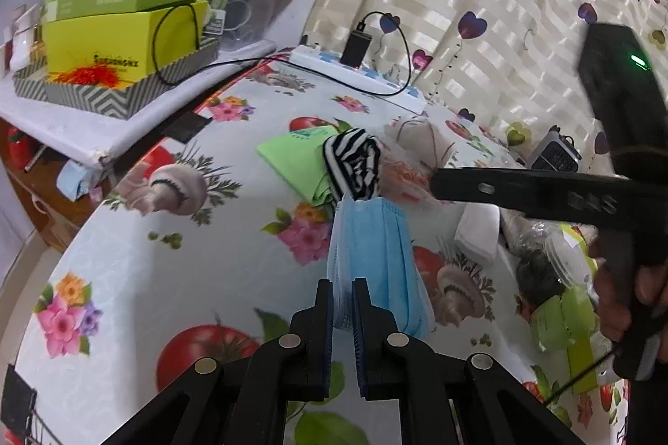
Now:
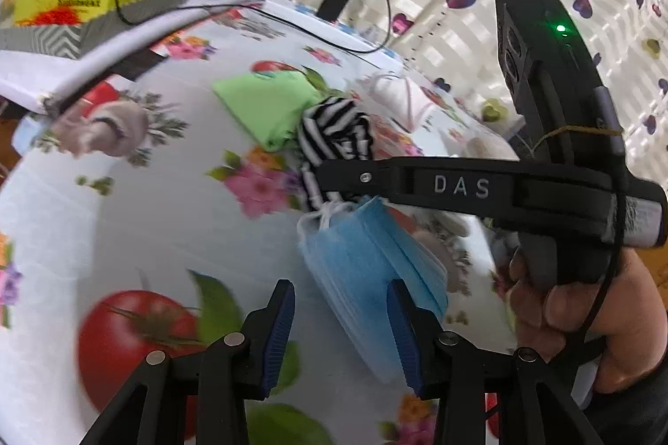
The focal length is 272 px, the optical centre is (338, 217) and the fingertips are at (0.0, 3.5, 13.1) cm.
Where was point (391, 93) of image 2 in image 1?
[416, 136]
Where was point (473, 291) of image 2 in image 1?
[497, 315]
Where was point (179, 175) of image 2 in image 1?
[239, 231]
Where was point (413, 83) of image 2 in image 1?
[436, 123]
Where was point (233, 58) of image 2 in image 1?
[271, 117]
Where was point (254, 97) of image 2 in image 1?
[294, 155]
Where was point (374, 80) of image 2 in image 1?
[400, 125]
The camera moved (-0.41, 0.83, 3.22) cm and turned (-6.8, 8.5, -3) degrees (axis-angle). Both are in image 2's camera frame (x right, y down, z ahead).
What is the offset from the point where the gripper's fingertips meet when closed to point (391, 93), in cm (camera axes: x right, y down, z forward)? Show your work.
Match in image 1: (416, 136)
Lens distortion: too large to triangulate
Estimated depth ~ 26.3 cm
Right of the camera ~ 5.6 cm
Down from the camera ~ -13.2 cm
From the fingertips = (right, down, depth) - fingertips = (5.6, -13.2, 26.3) - (0.0, 3.5, 13.1) = (5.6, -16.7, 13.2) cm
Between the fingers? no
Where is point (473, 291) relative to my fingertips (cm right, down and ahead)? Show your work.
Match in image 1: (497, 315)
Lens distortion: too large to triangulate
Estimated depth ~ 20.1 cm
Right of the camera ~ 11.3 cm
Down from the camera ~ 6.2 cm
From the fingertips = (right, down, depth) - fingertips = (11.3, 6.2, 20.1) - (0.0, 3.5, 13.1) = (11.3, 2.7, 7.0) cm
Between the fingers? no
